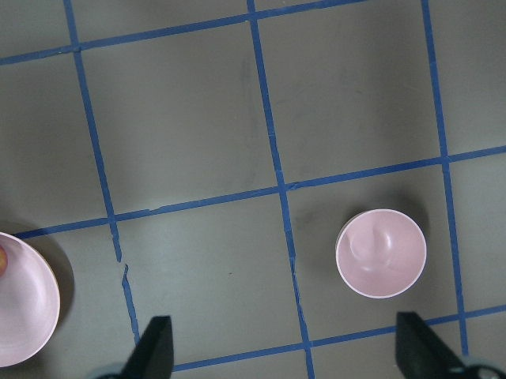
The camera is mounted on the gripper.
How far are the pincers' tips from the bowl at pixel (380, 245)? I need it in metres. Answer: 0.410
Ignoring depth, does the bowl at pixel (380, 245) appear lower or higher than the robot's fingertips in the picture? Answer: higher
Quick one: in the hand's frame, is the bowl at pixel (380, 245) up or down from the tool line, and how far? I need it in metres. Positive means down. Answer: 0.060
